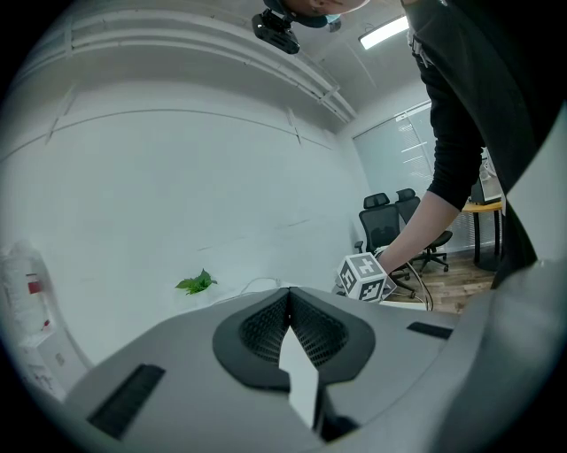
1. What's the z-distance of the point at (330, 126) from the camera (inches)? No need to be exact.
Looks like 97 in.
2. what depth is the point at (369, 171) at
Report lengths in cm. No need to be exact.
The camera is 219 cm from the point at (369, 171).
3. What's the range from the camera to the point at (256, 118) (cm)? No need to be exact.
About 120 cm from the camera.
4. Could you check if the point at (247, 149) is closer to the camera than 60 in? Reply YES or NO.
YES.
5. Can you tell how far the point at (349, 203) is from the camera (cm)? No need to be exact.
That's 215 cm.
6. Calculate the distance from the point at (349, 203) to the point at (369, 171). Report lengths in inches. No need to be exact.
About 32 in apart.
